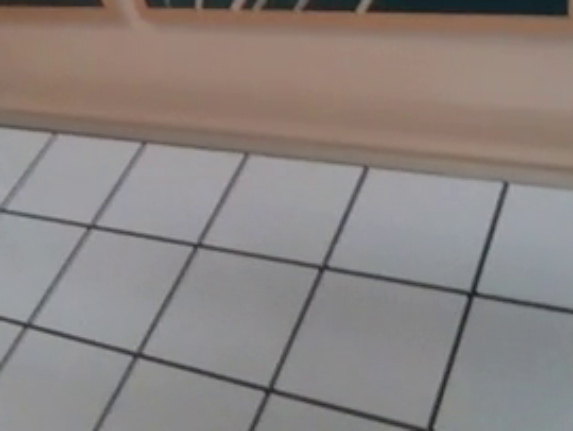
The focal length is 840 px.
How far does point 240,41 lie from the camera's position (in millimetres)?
649

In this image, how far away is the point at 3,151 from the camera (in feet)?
2.504

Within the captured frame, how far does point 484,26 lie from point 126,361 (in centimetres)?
32.4

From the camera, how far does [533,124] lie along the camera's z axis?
60.9 cm

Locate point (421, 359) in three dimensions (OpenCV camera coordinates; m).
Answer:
(0.080, 0.087, 0.525)

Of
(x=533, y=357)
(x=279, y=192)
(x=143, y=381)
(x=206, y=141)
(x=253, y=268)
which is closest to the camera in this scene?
(x=533, y=357)

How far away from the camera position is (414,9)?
57.2cm

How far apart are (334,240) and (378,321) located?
78mm

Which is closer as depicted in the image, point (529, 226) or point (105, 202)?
point (529, 226)

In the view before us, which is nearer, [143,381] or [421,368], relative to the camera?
[421,368]

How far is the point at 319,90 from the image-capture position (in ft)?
2.161

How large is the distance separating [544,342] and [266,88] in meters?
0.290

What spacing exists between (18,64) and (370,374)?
0.463 meters

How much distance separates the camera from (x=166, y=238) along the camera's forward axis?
0.639 m

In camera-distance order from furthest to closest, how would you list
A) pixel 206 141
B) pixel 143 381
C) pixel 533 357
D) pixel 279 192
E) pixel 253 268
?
pixel 206 141
pixel 279 192
pixel 253 268
pixel 143 381
pixel 533 357

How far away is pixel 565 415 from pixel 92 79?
1.583 ft

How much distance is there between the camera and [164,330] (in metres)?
0.579

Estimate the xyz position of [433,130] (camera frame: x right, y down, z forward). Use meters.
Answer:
(0.107, -0.063, 0.646)

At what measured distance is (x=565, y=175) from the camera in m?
0.600

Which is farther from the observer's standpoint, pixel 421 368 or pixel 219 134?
pixel 219 134

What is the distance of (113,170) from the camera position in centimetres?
70.8

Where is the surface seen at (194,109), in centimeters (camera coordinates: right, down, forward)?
(-8.1, -9.2, 72.6)

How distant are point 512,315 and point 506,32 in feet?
0.589
